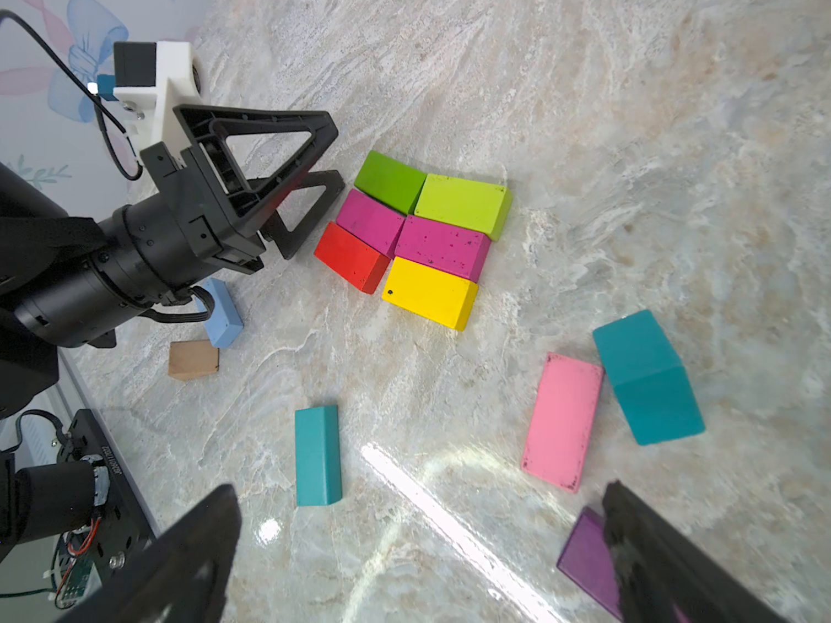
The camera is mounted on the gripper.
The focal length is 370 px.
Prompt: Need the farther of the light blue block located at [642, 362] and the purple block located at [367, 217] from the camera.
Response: The purple block

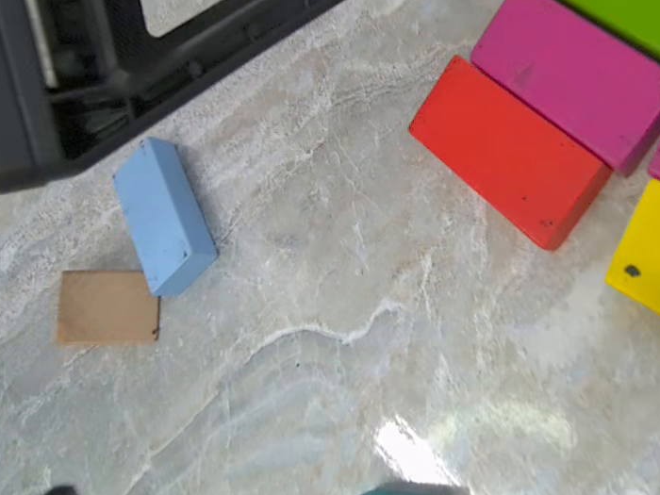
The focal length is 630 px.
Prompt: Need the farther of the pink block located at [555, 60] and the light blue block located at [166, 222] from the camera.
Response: The light blue block

